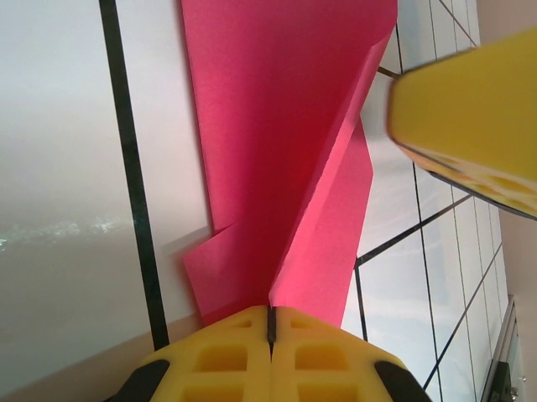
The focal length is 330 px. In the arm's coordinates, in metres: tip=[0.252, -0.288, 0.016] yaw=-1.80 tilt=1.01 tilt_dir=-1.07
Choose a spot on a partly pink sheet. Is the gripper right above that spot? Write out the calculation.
Partly pink sheet: pixel (284, 69)
Going straight down, the gripper lands at: (246, 319)
Offset right in the image ≈ 0.007 m
Offset up in the image ≈ 0.080 m
Image right, in the arm's axes = (cos(yaw), sin(yaw)) = (cos(-1.80), sin(-1.80)) = (-0.227, -0.974)
Image up, in the arm's axes = (-sin(yaw), cos(yaw)) = (0.974, -0.227)
Move = offset right · image right + offset up · image up = 0.007 · (-0.227, -0.974) + 0.080 · (0.974, -0.227) = (0.076, -0.025) m
Goal = tip + move = (0.252, -0.288) + (0.076, -0.025) = (0.328, -0.313) m
Distance to move = √(0.076² + (-0.025)²) = 0.080 m
Lined up (within 0.02 m)? 0.080 ≥ 0.02, so no
